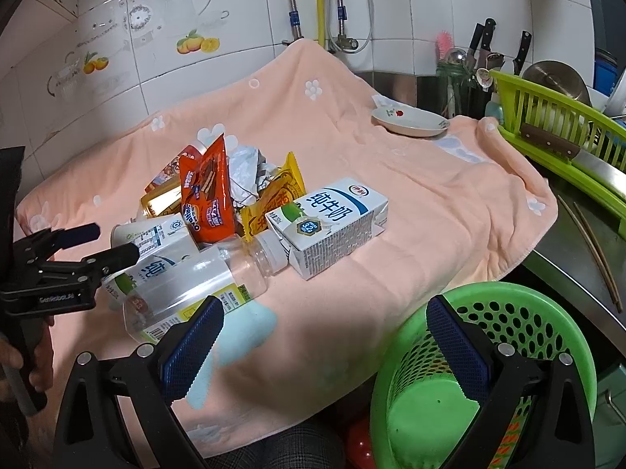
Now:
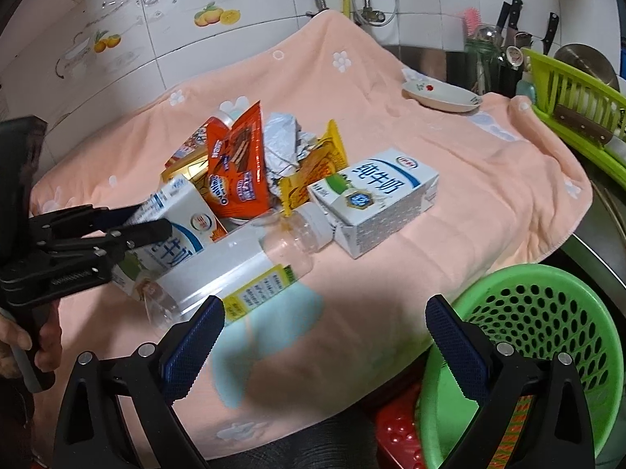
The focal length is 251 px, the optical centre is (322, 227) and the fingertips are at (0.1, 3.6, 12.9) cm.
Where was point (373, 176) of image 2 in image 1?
[324, 205]
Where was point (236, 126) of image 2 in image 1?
[205, 158]
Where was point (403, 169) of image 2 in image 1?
[353, 197]
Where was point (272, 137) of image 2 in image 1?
[236, 169]
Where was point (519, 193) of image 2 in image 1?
[475, 214]
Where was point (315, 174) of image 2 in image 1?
[273, 203]
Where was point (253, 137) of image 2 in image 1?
[219, 168]
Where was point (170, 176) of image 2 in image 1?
[148, 203]
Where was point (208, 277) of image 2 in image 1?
[181, 292]
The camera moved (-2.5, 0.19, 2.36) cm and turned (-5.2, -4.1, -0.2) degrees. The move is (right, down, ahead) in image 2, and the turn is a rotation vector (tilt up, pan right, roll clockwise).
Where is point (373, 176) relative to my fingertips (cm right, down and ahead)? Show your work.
Same point in image 1: (324, 205)
Lens distortion: small
Without the rotation = (324, 205) rotated by (5.2, 4.1, 0.2) degrees = (342, 182)
Disparity in x = 342 - 373 = -31 px
Pixels from centre = 342 - 322 = 20 px
Depth = (focal length * move right - pixels from centre * move ahead) / disparity = (251 * (-2.5) - 20 * 2.36) / (-31) = (-627.5 - 47.2) / (-31) = -674.7 / (-31) = 21.8 cm
Right of the camera = (x - centre x) * depth / focal length = (373 - 322) * 21.8 / 251 = 4.4 cm
Down from the camera = (y - centre y) * depth / focal length = (176 - 227) * 21.8 / 251 = -4.4 cm
Offset = (right, down, depth) - fingertips = (4.4, -4.4, 21.8) - (0.1, 3.6, 12.9) = (4.3, -8.0, 8.9) cm
Between the fingers? no
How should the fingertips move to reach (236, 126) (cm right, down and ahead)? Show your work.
Same point in image 1: (205, 158)
Lens distortion: too large to triangulate
Estimated depth ~ 24.9 cm
Right of the camera ~ -9.4 cm
Down from the camera ~ -11.1 cm
Offset = (right, down, depth) - fingertips = (-9.4, -11.1, 24.9) - (0.1, 3.6, 12.9) = (-9.5, -14.7, 12.0) cm
Between the fingers? no
